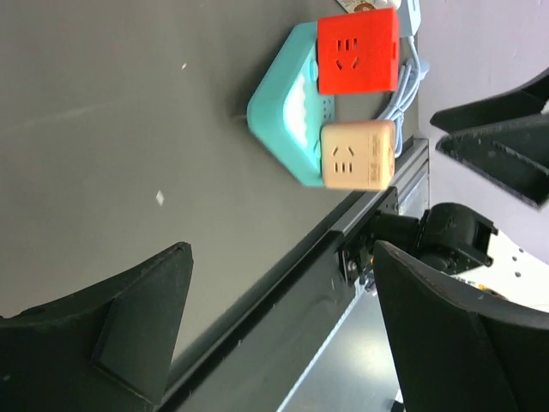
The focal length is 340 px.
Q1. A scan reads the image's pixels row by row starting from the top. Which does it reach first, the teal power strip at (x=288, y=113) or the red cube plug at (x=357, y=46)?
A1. the red cube plug

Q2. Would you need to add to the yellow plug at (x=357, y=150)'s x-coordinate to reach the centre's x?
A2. no

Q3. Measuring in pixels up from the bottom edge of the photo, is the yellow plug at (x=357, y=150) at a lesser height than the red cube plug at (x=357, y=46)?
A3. yes

